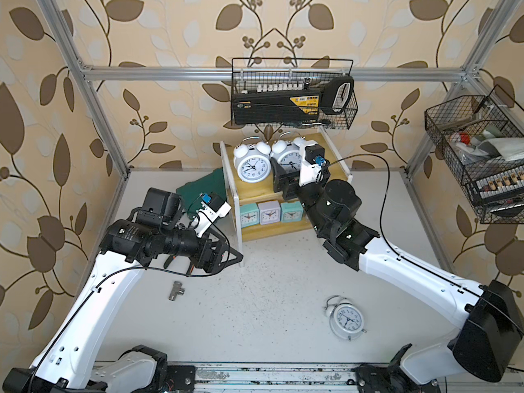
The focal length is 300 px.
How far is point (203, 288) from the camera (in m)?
0.918
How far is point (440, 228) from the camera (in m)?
1.087
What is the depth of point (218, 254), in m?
0.587
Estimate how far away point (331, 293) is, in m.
0.910
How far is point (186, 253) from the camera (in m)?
0.591
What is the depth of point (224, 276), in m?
0.945
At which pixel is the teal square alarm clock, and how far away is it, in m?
(248, 213), 0.837 m
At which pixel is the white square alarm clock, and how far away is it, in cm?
(269, 212), 84.7 cm
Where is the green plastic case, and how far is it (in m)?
(188, 194), 1.110 m
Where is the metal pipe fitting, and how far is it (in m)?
(177, 289), 0.898 m
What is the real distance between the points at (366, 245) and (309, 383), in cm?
44.4
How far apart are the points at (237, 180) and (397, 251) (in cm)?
37.0
